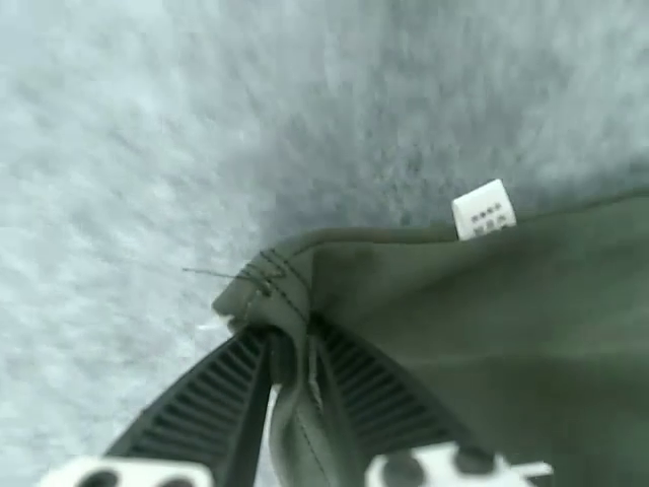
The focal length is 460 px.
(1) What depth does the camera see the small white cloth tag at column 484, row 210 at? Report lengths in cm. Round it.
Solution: Roughly 14 cm.
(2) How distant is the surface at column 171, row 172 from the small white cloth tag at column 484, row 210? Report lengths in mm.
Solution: Roughly 98 mm.
